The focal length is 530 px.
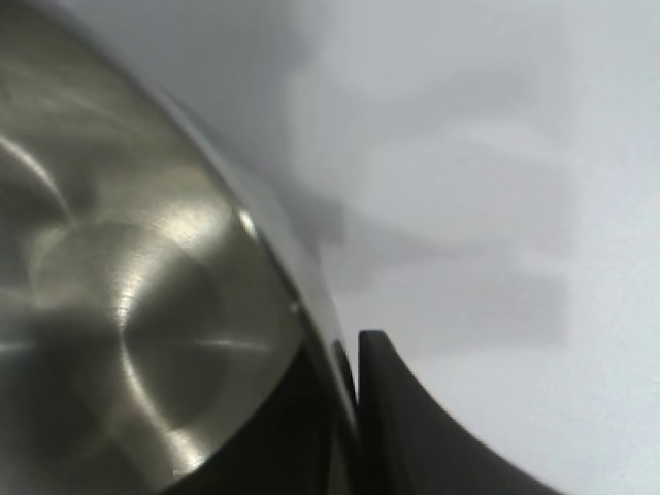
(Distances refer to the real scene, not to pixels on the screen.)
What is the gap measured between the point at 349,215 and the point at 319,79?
0.04m

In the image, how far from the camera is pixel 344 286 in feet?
0.53

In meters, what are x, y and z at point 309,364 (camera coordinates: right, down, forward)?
(-0.004, 0.024, 0.100)

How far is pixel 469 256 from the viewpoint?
0.15 m

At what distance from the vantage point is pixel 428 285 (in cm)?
15.6

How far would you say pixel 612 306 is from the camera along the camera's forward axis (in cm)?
14.6

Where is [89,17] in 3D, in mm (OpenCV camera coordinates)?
(-75, -68, 164)

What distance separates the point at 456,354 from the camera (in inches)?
6.17

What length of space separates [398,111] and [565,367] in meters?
0.09

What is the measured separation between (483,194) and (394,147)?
28 mm

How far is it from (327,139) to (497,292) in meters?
0.07

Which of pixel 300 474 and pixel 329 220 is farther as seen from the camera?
pixel 329 220

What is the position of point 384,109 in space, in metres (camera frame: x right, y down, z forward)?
(0.015, -0.037, 0.153)

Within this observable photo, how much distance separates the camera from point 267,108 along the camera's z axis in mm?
160

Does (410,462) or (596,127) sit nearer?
(410,462)

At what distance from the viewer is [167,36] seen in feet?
0.53

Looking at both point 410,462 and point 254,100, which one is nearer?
point 410,462

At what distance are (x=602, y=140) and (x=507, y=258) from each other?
40mm

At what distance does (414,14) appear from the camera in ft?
0.49

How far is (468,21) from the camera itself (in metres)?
0.15
